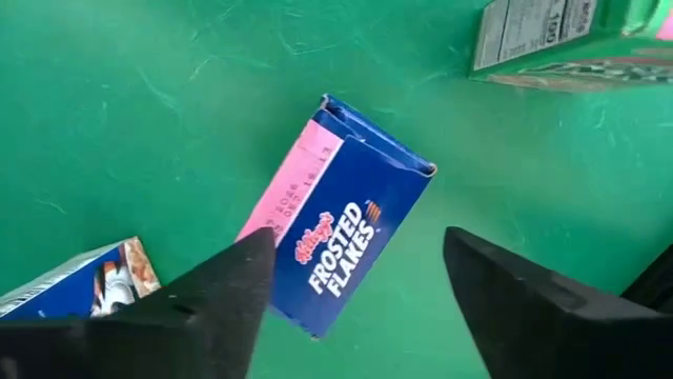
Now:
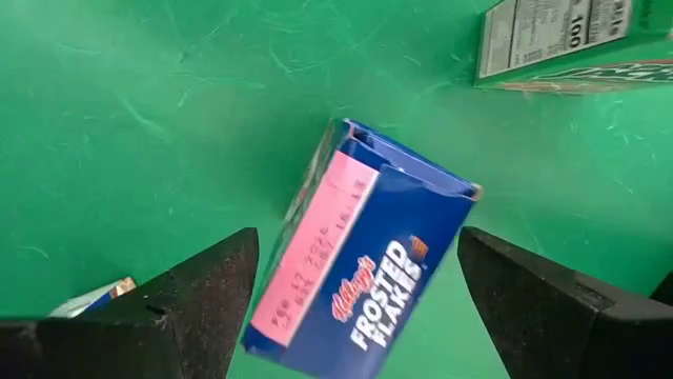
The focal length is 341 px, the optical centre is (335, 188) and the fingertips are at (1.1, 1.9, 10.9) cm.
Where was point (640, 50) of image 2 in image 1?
[604, 46]
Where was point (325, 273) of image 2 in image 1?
[292, 221]
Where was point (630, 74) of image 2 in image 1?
[606, 72]
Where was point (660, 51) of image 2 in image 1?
[625, 48]
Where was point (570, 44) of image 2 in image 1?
[547, 40]
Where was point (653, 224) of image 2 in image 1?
[633, 222]
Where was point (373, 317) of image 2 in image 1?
[329, 266]
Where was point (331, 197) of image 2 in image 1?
[302, 158]
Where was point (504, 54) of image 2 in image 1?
[495, 47]
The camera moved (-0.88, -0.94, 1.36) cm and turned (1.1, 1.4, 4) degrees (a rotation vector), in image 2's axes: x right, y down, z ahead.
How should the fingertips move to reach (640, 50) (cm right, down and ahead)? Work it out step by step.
Match in image 1: (604, 46)
Lens distortion: small
Corrected for the turn = (604, 46) rotated by (-1.1, -1.4, -4) degrees = (579, 39)
Disparity in x = 579 - 640 = -61 px
Pixels from centre = 579 - 335 = 244 px
Depth = (focal length * move right - pixels from centre * move ahead) / disparity = (341 * (-0.88) - 244 * 1.36) / (-61) = (-300.08 - 331.84) / (-61) = -631.92 / (-61) = 10.4 cm
Right of the camera = (x - centre x) * depth / focal length = (640 - 335) * 10.4 / 341 = 9.3 cm
Down from the camera = (y - centre y) * depth / focal length = (50 - 188) * 10.4 / 341 = -4.2 cm
From the fingertips = (right, down, depth) - fingertips = (9.3, -4.2, 10.4) - (1.1, 1.9, 10.9) = (8.2, -6.1, -0.5) cm
Between the fingers? no
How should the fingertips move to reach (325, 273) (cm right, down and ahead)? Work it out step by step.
Match in image 1: (292, 221)
Lens distortion: small
Corrected for the turn = (292, 221) rotated by (-1.1, -1.4, -4) degrees = (286, 231)
Disparity in y = 231 - 273 = -42 px
Pixels from centre = 231 - 188 = 43 px
Depth = (focal length * move down - pixels from centre * move ahead) / disparity = (341 * (-0.94) - 43 * 1.36) / (-42) = (-320.54 - 58.48) / (-42) = -379.02 / (-42) = 9.0 cm
Right of the camera = (x - centre x) * depth / focal length = (325 - 335) * 9.0 / 341 = -0.3 cm
Down from the camera = (y - centre y) * depth / focal length = (273 - 188) * 9.0 / 341 = 2.2 cm
From the fingertips = (right, down, depth) - fingertips = (-0.3, 2.2, 9.0) - (1.1, 1.9, 10.9) = (-1.4, 0.3, -1.9) cm
Between the fingers? yes
